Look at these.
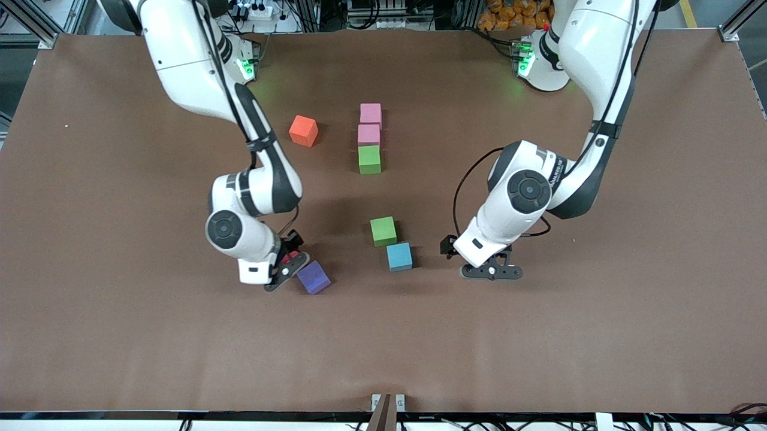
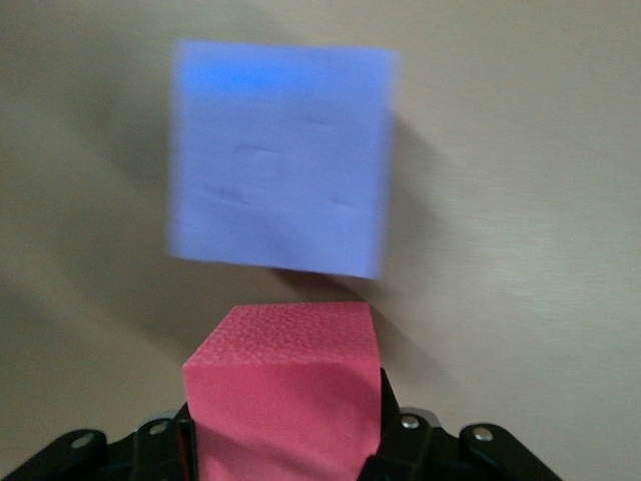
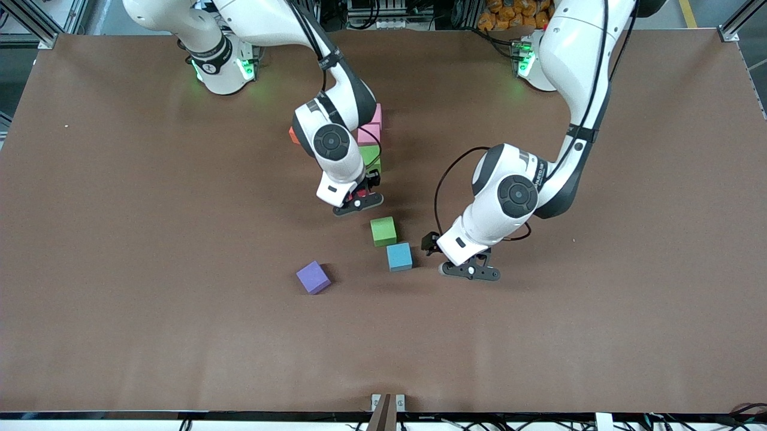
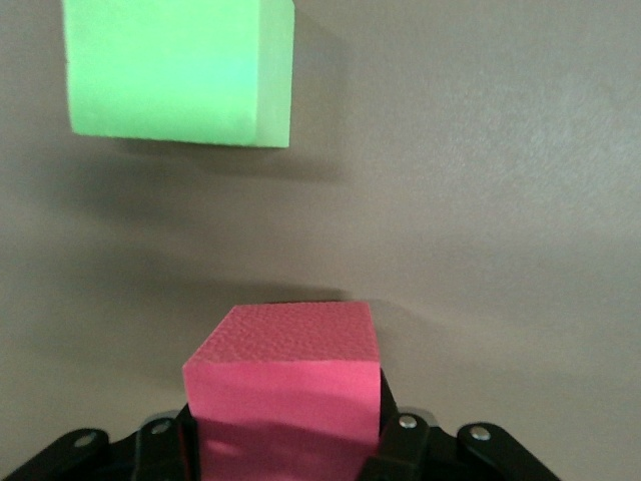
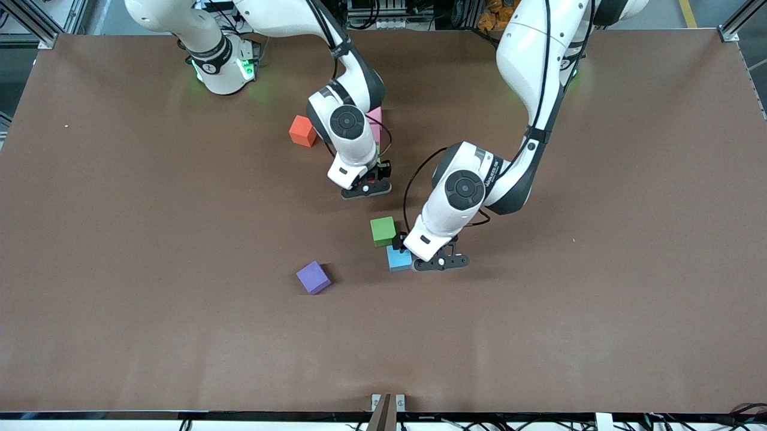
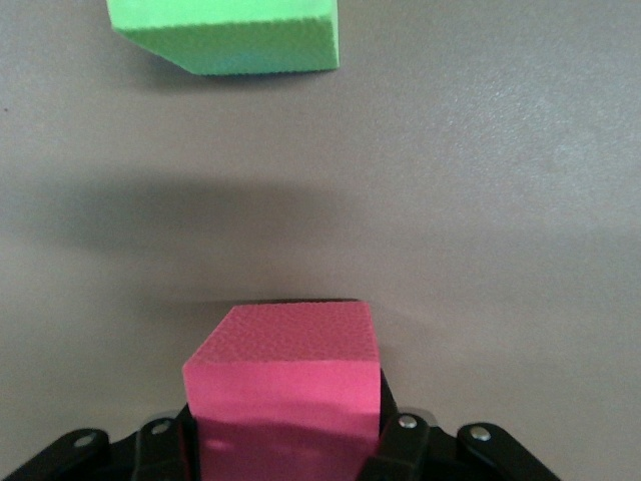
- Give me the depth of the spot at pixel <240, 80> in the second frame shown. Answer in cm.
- 10.2 centimetres, roughly.
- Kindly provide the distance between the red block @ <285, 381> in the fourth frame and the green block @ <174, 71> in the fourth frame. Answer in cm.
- approx 9.1 centimetres
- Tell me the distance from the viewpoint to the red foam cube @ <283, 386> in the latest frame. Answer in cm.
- The depth is 11.1 centimetres.
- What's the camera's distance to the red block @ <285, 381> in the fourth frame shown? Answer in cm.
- 11.0 centimetres from the camera.
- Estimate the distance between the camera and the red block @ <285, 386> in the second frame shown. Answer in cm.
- That's 11.2 centimetres.
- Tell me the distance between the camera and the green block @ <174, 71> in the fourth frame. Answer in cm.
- That's 10.4 centimetres.
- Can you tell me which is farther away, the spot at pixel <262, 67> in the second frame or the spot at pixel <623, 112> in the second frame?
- The spot at pixel <623, 112> in the second frame is deeper.
